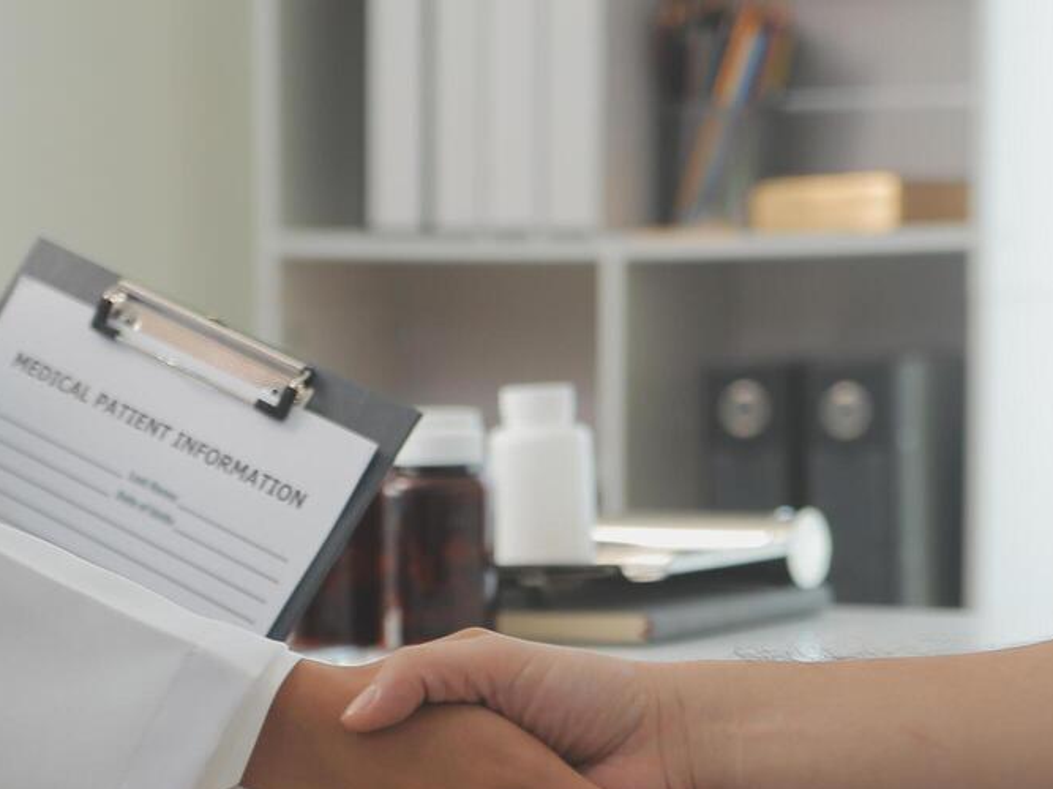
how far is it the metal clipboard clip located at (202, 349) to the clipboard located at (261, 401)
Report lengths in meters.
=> It's about 0.039 meters.
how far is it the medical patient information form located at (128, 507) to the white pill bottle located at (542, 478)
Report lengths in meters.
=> It's about 0.434 meters.
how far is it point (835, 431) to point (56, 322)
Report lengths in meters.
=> It's about 0.726 meters.
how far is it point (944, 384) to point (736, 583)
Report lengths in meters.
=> It's about 0.282 meters.
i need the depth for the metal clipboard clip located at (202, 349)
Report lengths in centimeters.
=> The camera is 148.2 centimeters from the metal clipboard clip located at (202, 349).
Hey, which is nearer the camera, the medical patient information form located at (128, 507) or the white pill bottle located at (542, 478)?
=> That would be the medical patient information form.
